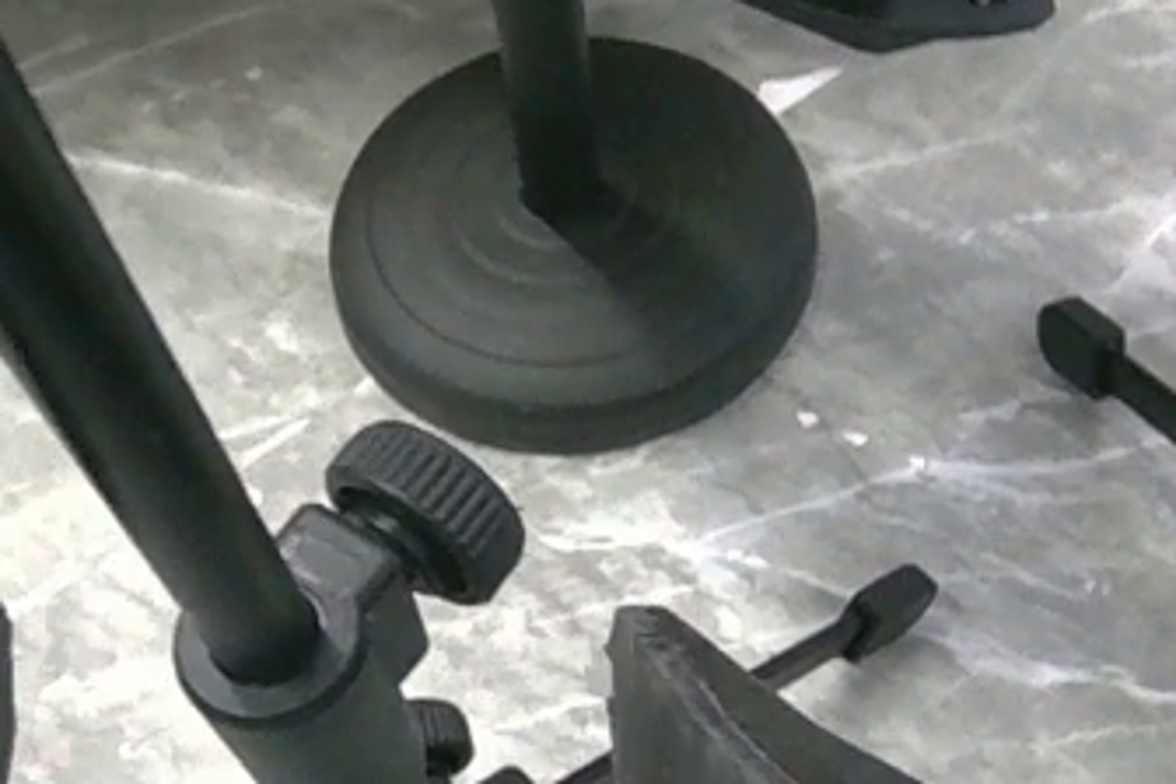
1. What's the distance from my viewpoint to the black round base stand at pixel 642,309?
~32.6cm.
